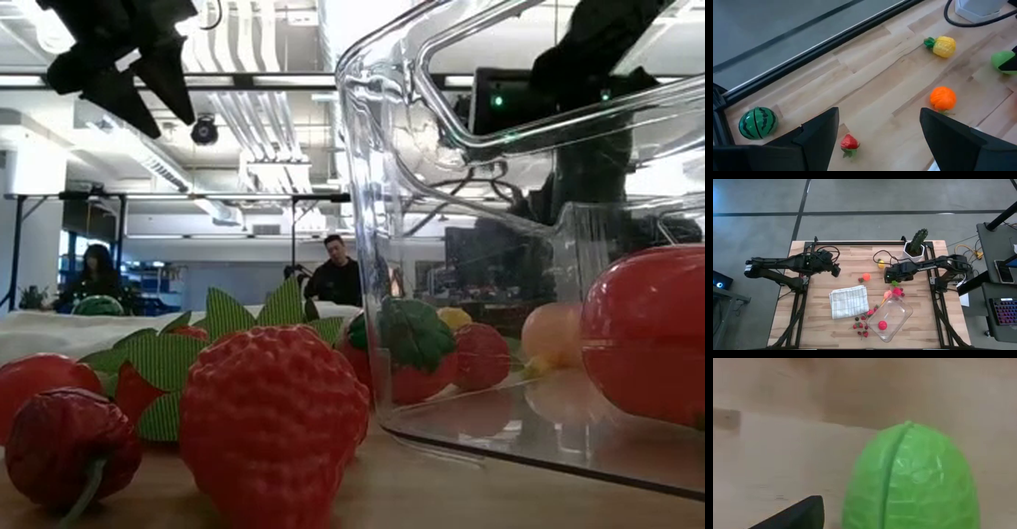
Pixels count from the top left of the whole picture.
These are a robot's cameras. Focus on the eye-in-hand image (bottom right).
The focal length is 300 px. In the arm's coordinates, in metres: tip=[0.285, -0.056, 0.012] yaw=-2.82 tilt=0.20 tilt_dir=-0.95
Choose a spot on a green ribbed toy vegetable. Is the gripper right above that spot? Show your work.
Green ribbed toy vegetable: pixel (911, 518)
Where the gripper would land: (933, 507)
Offset right in the picture ≈ -0.007 m
Offset up in the picture ≈ 0.001 m
Picture right, in the arm's axes = (cos(yaw), sin(yaw)) = (cos(-2.82), sin(-2.82)) = (-0.949, -0.316)
Picture up, in the arm's axes = (-sin(yaw), cos(yaw)) = (0.316, -0.949)
Move = offset right × picture right + offset up × picture up = -0.007 × (-0.949, -0.316) + 0.001 × (0.316, -0.949) = (0.007, 0.001) m
New position = tip + move = (0.285, -0.056) + (0.007, 0.001) = (0.292, -0.055) m
Distance to move = √(0.007² + 0.001²) = 0.007 m
Lined up (within 0.02 m)? 0.007 < 0.02, so yes
